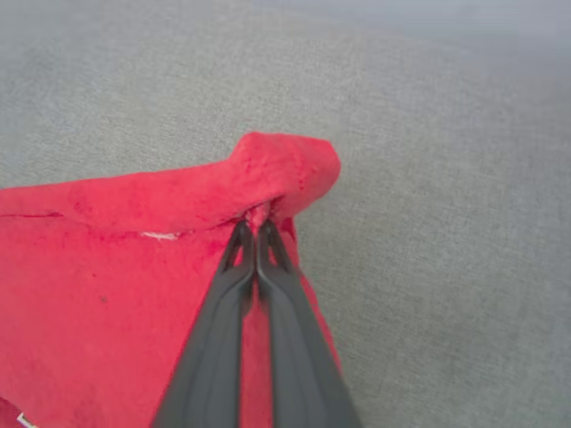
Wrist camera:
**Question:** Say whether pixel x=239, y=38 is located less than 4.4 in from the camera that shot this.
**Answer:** No

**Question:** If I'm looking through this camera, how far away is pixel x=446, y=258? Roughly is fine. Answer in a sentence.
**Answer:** The photo places pixel x=446, y=258 at a depth of 8 in.

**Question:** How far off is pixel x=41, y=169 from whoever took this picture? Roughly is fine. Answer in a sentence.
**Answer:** The camera's distance to pixel x=41, y=169 comes out to 9 in.

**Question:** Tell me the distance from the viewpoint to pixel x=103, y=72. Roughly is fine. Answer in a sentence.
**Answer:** Seen from the camera, pixel x=103, y=72 lies at a depth of 10 in.

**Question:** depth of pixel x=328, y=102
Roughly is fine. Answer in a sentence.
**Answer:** Pixel x=328, y=102 is at a depth of 9 in.

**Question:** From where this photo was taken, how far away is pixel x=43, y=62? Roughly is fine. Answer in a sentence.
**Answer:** Pixel x=43, y=62 lies at roughly 10 in from the camera.

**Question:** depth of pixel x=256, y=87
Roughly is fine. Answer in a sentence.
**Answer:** The camera is separated from pixel x=256, y=87 by 9 in.

